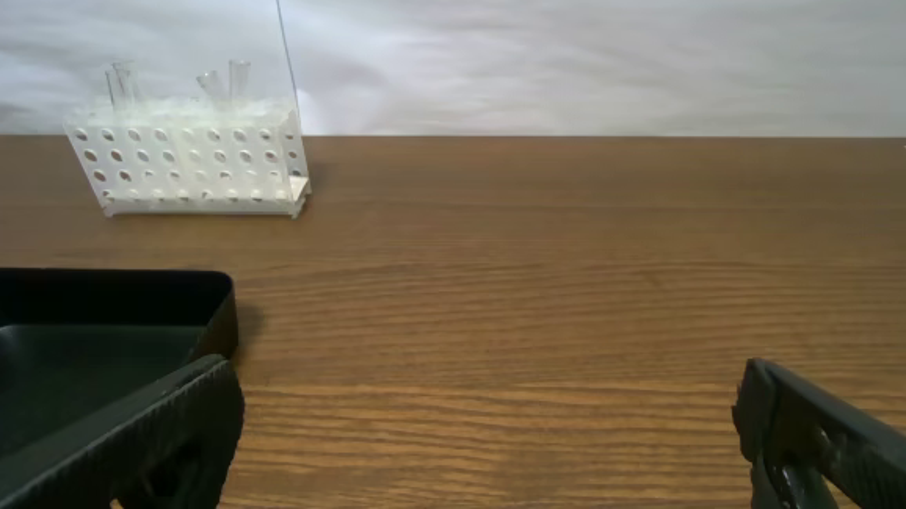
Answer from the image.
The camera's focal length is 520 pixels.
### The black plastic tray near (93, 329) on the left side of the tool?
Yes

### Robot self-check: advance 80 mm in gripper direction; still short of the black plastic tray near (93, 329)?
Yes

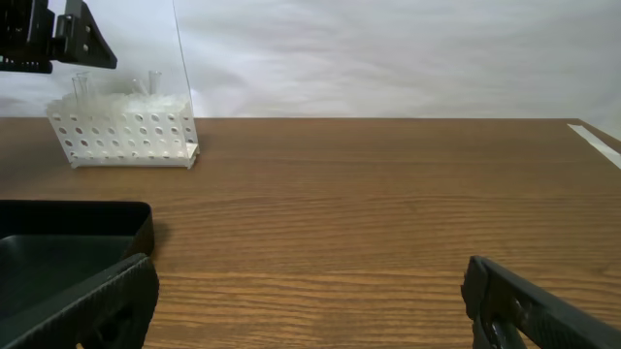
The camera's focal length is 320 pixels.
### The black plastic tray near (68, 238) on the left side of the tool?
Yes

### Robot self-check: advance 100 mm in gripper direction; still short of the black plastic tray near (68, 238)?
Yes

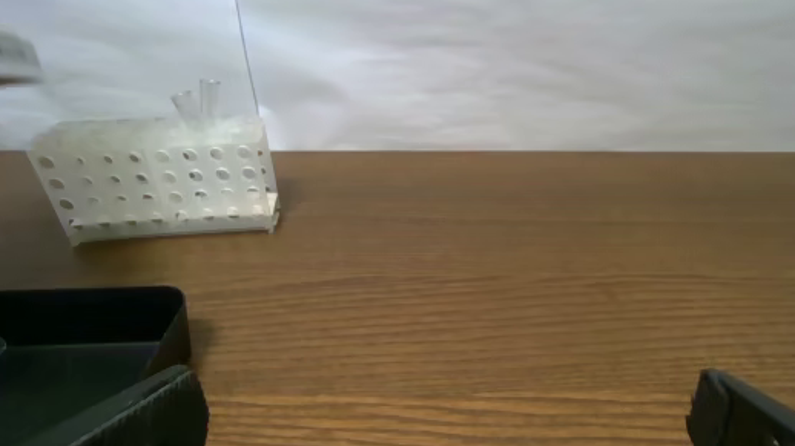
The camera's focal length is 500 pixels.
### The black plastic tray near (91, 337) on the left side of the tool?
Yes

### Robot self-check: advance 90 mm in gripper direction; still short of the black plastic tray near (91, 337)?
Yes

